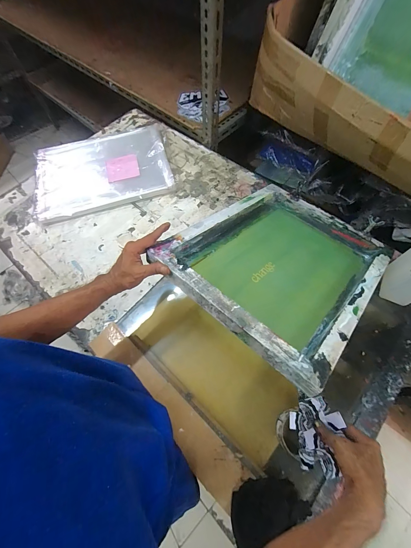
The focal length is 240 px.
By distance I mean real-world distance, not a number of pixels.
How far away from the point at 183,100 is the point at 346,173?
2.088 ft

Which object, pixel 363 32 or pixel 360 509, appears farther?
pixel 363 32

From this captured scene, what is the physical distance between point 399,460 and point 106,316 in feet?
4.543

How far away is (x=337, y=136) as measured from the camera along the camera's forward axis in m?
0.578

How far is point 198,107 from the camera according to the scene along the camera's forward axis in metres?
0.870

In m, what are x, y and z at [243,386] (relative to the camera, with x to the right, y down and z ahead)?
(0.089, 0.264, 0.557)

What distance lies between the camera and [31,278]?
652 millimetres

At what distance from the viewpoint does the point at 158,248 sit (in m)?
0.455

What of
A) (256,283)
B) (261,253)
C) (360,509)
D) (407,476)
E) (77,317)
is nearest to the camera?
(360,509)

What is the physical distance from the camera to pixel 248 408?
531 millimetres

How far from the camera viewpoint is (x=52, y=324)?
0.396 m

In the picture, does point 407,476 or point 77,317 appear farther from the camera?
point 407,476

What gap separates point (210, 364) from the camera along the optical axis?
1.865 feet

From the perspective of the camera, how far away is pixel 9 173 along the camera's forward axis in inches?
72.28

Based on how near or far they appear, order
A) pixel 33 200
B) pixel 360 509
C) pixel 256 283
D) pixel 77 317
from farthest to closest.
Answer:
pixel 33 200 > pixel 256 283 > pixel 77 317 > pixel 360 509

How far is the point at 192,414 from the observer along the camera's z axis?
498 millimetres

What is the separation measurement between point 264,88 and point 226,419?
87.4 cm

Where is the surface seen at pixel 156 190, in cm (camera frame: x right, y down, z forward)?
(-15.2, -26.1, 74.3)

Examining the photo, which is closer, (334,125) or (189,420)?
(189,420)

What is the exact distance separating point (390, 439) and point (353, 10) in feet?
4.984

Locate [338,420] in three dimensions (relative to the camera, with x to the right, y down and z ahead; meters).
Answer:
(0.241, 0.264, 0.430)

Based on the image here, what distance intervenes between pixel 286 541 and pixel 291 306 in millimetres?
331

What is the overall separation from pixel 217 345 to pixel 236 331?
215 millimetres
